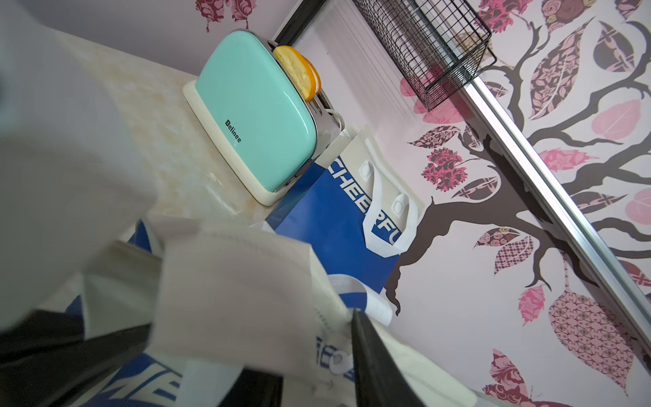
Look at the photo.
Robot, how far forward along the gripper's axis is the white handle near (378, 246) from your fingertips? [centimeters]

22.4

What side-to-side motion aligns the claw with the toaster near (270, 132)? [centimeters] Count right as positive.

-8.6

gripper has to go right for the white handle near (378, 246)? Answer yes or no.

Yes

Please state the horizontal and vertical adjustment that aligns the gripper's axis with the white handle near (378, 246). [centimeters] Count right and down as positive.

(9.3, 13.8)

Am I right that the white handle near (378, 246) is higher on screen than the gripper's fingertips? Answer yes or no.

Yes

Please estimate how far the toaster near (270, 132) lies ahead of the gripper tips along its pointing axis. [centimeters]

34.0

